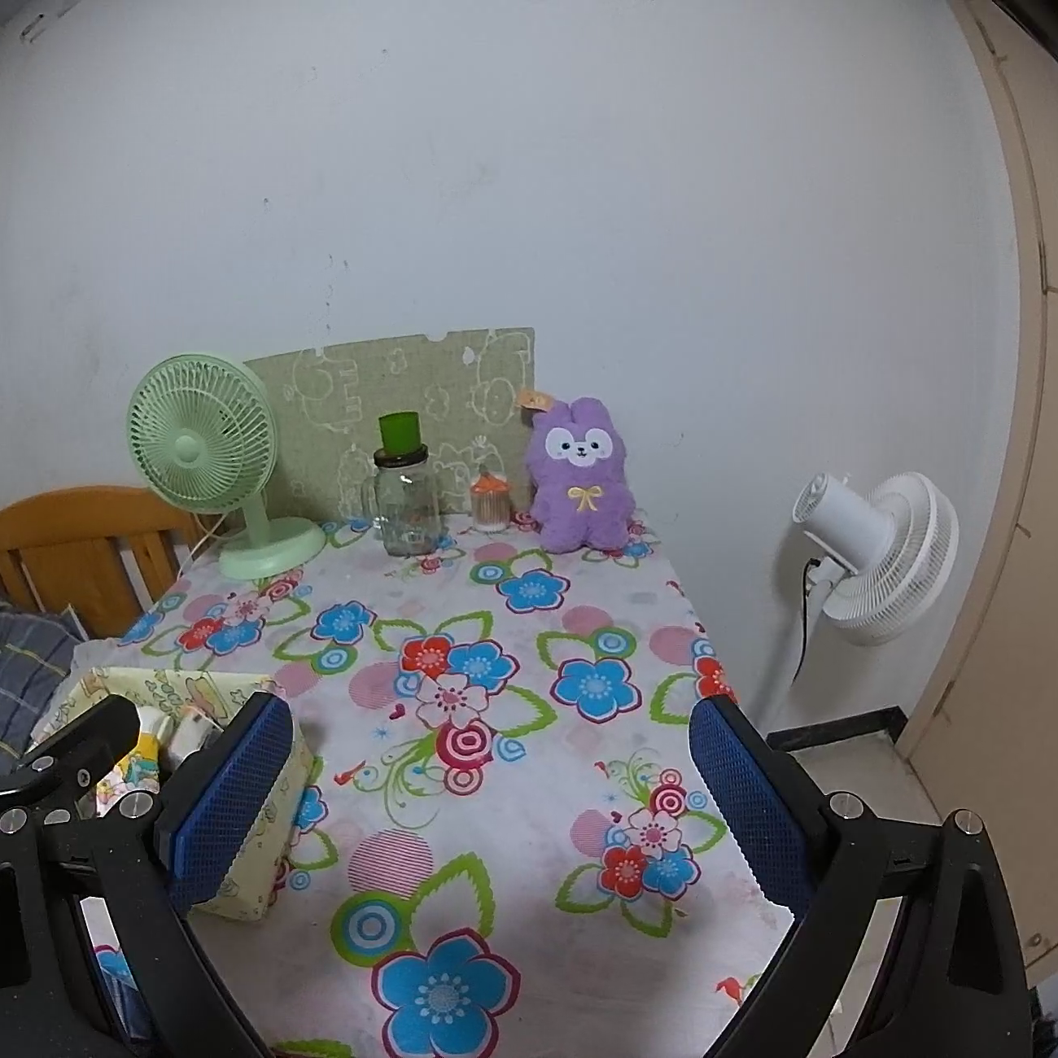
### To bring the white floor fan to the purple plush, should the robot move it toward the left or the right side of the image? Answer in JSON.
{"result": "left"}

### Is the purple plush narrow enough for the fingers, given they open to 9 inches? Answer in JSON.
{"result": true}

